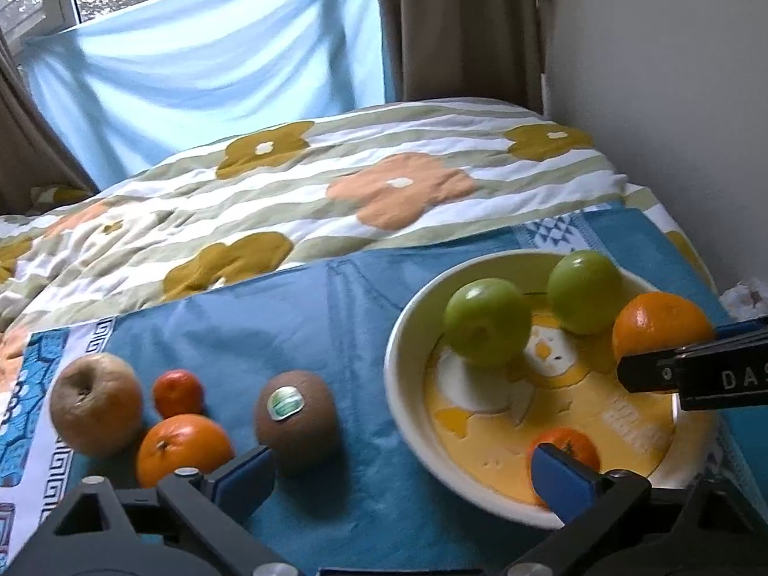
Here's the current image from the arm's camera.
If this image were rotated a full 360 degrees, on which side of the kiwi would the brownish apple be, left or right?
left
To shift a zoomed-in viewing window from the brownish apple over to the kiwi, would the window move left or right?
right
